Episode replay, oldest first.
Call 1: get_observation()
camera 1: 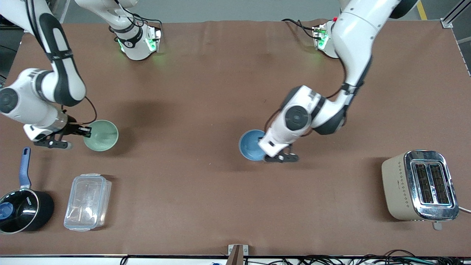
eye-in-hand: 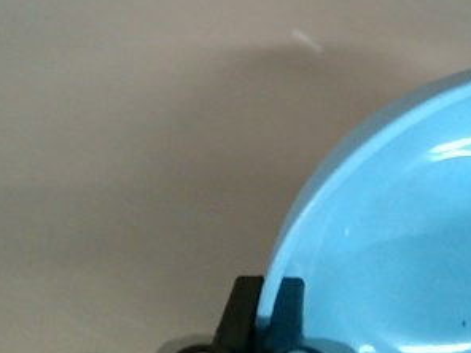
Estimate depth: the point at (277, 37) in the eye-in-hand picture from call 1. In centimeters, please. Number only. 21.8
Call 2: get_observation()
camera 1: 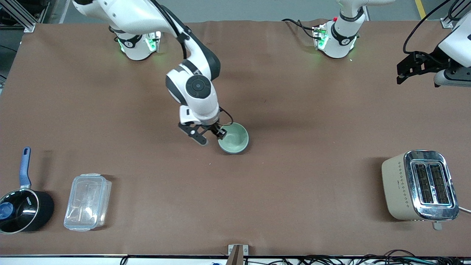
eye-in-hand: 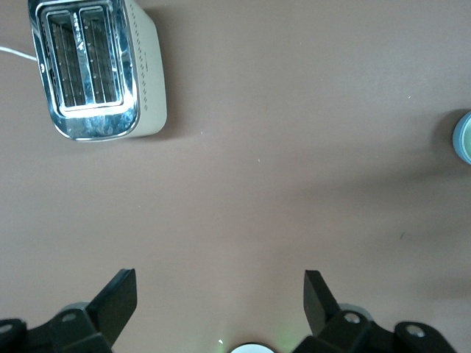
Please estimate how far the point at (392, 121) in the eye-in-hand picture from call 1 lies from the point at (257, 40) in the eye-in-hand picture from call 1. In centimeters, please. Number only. 10.1
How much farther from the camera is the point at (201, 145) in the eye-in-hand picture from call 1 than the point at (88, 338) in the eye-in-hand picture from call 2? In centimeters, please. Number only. 13.9
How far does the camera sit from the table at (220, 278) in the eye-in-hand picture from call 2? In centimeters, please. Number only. 68.7
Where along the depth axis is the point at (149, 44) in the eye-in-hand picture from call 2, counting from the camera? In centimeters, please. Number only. 52.0
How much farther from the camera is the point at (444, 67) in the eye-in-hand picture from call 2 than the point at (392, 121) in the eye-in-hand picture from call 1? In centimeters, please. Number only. 44.9
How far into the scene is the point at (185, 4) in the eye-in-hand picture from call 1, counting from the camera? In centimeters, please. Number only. 21.6
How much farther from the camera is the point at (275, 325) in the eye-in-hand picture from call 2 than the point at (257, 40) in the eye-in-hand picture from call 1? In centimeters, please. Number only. 48.4
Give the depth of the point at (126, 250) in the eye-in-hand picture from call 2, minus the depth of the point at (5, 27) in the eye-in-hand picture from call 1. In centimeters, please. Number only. 46.5
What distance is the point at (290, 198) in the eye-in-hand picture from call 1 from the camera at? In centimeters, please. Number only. 23.9
